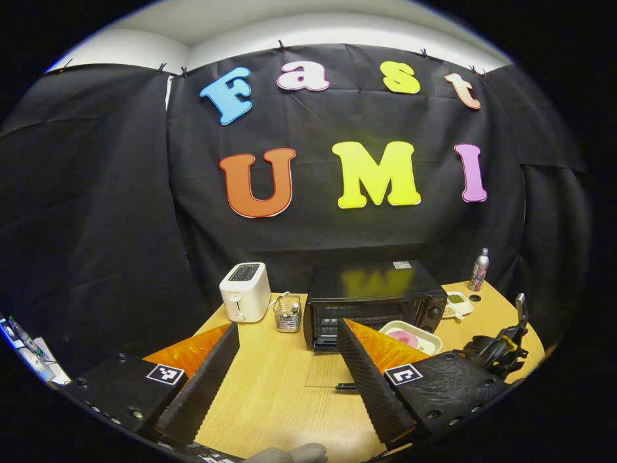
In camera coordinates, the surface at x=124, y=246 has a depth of 50.6 cm.
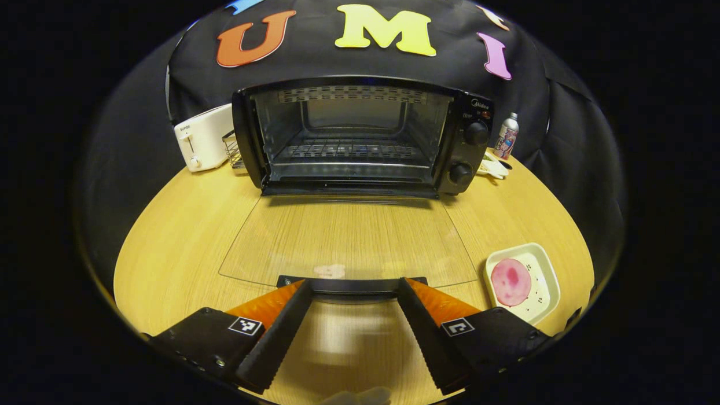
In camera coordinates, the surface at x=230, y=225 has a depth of 21.4 cm.
